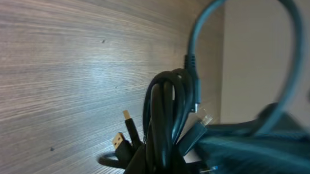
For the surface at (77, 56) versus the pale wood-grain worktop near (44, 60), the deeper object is the surface at (77, 56).
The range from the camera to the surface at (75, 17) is 0.27 m.
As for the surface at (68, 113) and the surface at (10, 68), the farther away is the surface at (68, 113).
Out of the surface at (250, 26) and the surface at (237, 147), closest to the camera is the surface at (237, 147).
